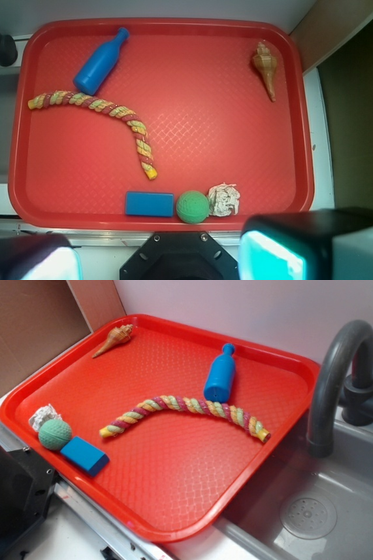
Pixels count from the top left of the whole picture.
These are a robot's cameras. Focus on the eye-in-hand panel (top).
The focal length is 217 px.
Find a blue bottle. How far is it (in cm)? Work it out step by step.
Location: (99, 61)
Endpoints: (93, 53), (113, 67)
Size in the image = √((113 − 93)² + (67 − 53)²) = 24 px
Physical size ≈ 3.5 cm
Distance from the camera = focal length × physical size / size in the image = 217 × 3.5 / 24 = 31.6 cm
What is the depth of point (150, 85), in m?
0.338
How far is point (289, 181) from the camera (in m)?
0.326
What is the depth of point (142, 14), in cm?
33.7
